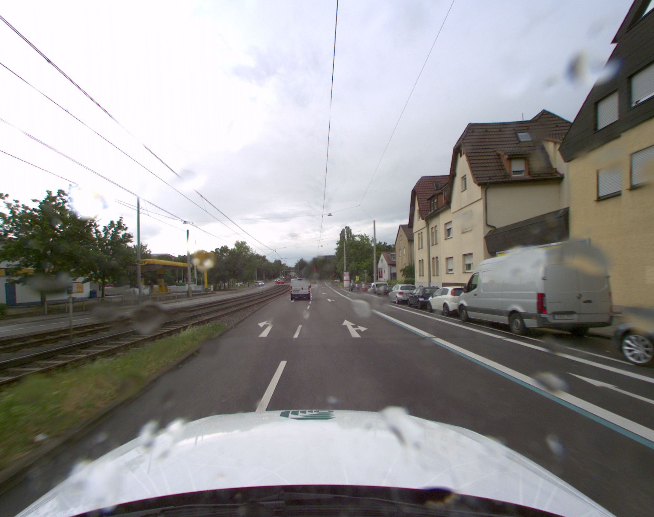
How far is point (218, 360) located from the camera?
661 centimetres

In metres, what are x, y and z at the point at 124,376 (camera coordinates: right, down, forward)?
(-3.14, 1.79, 4.69)

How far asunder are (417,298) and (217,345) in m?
16.3

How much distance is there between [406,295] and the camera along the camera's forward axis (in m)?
26.2

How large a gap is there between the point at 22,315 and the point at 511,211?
3457 centimetres

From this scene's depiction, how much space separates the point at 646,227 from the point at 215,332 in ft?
50.0

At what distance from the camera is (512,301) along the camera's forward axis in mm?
10655

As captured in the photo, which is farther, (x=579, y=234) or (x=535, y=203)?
(x=535, y=203)

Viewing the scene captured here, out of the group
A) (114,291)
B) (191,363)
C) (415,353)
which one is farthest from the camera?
(114,291)

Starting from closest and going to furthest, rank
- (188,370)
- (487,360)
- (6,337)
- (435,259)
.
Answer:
(188,370)
(487,360)
(6,337)
(435,259)

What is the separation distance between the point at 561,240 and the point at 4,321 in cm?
3152

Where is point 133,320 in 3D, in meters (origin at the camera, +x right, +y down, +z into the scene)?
(-10.34, 3.26, 16.44)

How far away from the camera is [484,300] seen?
40.9 ft

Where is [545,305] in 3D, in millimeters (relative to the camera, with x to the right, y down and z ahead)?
(5997, 1329, 9480)

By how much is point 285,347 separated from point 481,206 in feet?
69.3

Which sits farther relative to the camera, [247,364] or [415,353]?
[415,353]

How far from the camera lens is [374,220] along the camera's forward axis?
53856mm

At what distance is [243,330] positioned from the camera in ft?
36.6

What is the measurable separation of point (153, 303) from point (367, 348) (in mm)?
36235

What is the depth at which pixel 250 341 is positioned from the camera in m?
8.77

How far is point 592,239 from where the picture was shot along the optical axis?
15.1 meters

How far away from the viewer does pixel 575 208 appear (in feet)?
52.8

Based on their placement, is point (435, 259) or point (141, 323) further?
point (435, 259)
